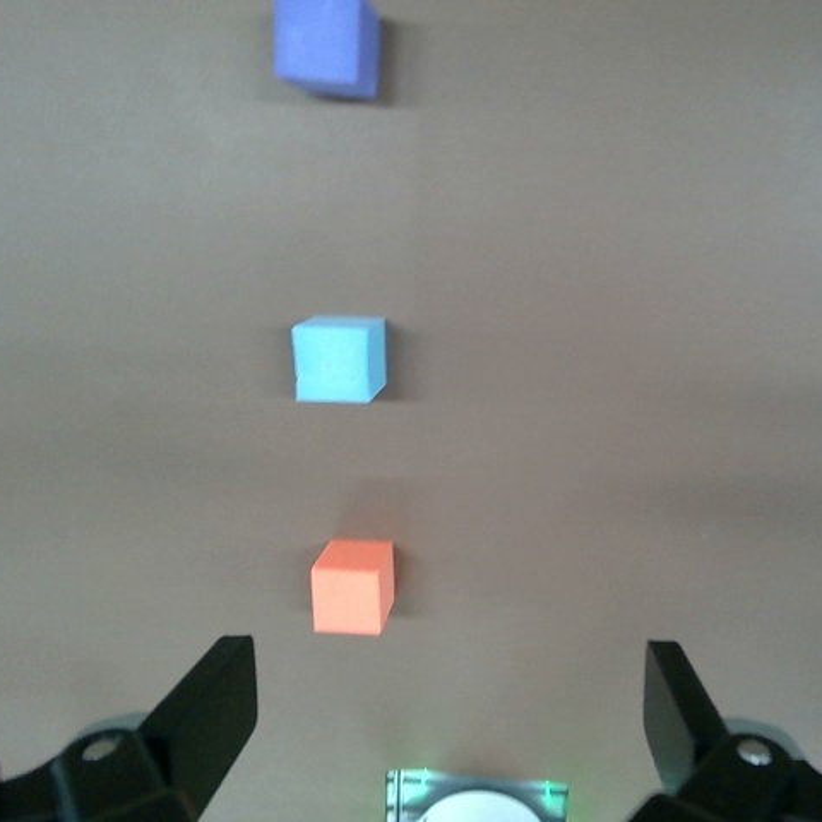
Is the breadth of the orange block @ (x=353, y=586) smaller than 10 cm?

Yes

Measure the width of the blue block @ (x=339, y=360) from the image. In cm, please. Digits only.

7.5

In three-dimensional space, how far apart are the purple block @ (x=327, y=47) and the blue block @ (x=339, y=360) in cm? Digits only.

22.5

